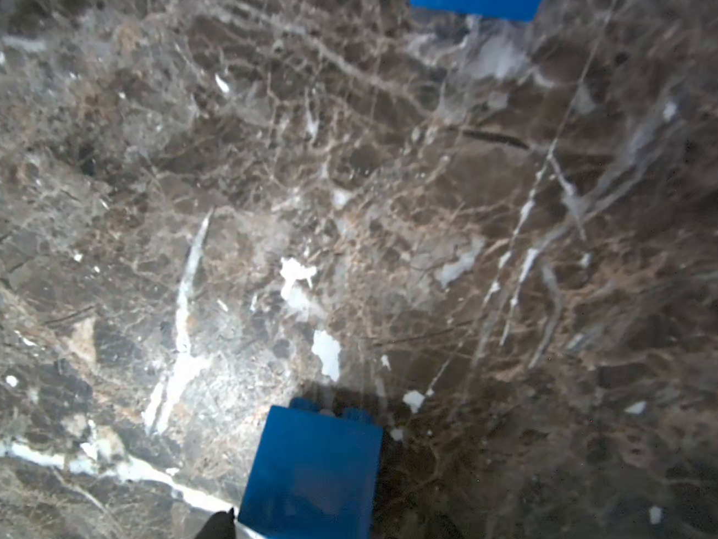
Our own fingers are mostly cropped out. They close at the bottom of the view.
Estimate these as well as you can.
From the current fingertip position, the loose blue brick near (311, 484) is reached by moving 0.00m left, 0.01m up and 0.00m forward.
